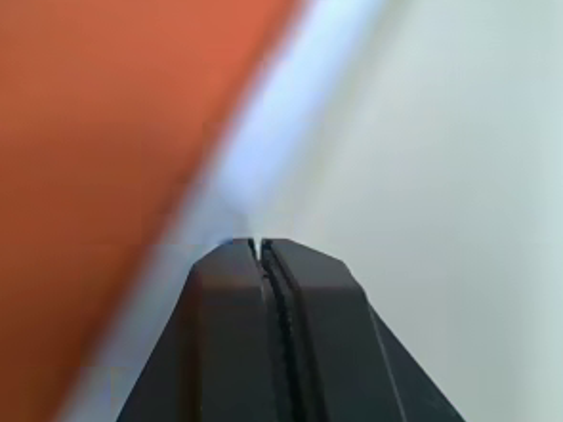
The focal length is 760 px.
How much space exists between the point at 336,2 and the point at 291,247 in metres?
0.051

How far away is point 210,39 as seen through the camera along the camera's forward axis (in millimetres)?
113

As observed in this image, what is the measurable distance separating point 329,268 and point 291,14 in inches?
2.00

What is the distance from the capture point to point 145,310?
0.310 ft

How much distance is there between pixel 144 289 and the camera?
94 millimetres

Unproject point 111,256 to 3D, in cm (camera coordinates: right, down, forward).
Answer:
(-2.2, 0.6, 9.7)

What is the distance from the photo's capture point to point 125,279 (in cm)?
9.7

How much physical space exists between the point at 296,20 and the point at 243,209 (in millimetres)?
32

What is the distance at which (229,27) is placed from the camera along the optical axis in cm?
11.4

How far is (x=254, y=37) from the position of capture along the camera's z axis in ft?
0.382

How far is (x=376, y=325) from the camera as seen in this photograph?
2.93 inches

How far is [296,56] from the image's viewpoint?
0.114 metres

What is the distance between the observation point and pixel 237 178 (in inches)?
4.10

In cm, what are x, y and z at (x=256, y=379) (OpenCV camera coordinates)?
(-0.2, 1.5, 6.7)

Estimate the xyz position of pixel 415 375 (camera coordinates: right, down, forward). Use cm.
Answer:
(1.2, 1.5, 7.2)

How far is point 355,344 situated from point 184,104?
0.050 metres
